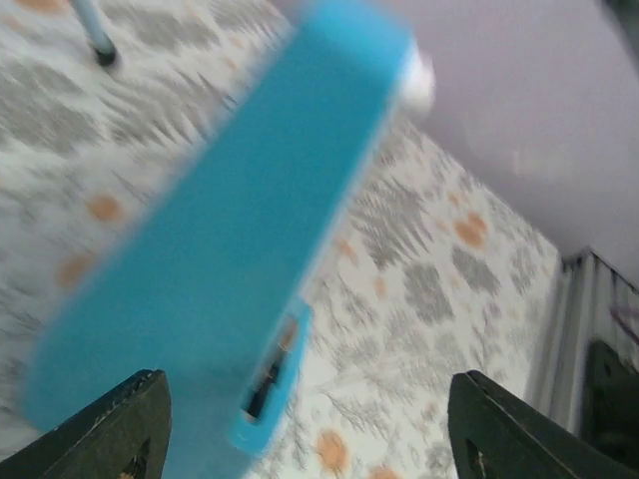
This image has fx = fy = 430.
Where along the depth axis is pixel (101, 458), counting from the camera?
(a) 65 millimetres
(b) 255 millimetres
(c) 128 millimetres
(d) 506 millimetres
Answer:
a
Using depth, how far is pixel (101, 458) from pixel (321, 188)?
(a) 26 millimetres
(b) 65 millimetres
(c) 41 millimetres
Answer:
b
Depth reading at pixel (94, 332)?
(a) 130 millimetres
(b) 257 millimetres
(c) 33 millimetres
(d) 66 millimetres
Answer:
a
